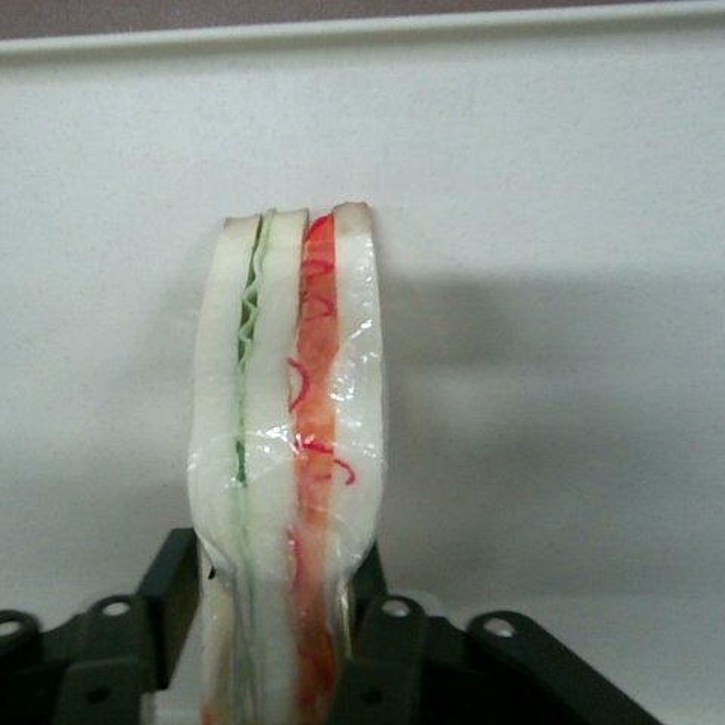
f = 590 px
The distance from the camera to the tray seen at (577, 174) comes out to eighteen centimetres.
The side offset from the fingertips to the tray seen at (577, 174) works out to nine centimetres to the right.
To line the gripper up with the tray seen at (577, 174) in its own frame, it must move eleven centimetres up.
